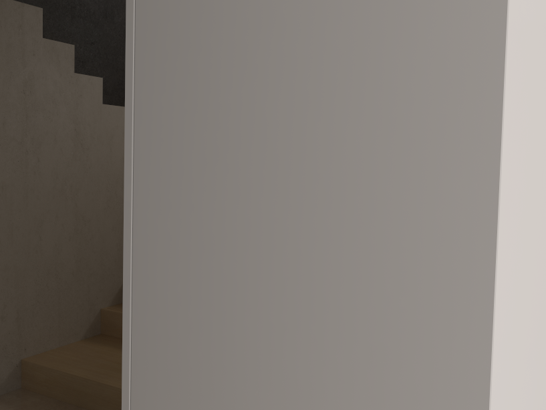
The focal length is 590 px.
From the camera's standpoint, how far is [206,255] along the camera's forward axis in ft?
3.02

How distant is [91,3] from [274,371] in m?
4.79

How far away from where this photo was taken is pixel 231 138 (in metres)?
0.89

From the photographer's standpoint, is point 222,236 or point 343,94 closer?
point 343,94

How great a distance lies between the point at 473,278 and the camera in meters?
0.72

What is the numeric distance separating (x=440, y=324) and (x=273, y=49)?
44 cm

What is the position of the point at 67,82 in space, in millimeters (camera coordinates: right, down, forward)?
(-1333, -795, 3826)

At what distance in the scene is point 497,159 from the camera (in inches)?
27.6

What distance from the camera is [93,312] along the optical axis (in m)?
4.15

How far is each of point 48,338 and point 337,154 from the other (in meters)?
3.52

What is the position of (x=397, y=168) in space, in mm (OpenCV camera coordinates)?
(160, -46, 762)

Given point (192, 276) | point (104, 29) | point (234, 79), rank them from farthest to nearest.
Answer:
point (104, 29)
point (192, 276)
point (234, 79)

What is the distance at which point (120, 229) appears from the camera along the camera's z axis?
4.33 metres

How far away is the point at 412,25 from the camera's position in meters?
0.74

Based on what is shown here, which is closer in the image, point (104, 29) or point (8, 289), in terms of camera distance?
point (8, 289)

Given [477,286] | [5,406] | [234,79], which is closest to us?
[477,286]

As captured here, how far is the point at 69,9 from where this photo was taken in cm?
478

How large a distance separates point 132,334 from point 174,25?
20.3 inches

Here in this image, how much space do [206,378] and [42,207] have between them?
10.2ft

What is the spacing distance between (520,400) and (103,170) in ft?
11.8

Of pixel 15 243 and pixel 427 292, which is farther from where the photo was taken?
pixel 15 243

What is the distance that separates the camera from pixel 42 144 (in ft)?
12.1

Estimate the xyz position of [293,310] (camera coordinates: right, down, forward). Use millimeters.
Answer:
(29, 150, 849)
